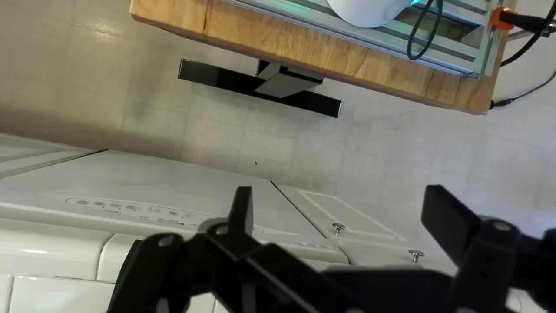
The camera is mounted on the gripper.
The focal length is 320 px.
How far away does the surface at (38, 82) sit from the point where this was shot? around 1150mm
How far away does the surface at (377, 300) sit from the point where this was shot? around 83mm
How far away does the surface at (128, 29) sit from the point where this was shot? around 1185mm
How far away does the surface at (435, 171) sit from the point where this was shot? around 1521mm
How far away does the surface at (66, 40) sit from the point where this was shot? around 1151mm
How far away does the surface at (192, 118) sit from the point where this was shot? around 1267mm
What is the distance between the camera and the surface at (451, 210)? around 133mm
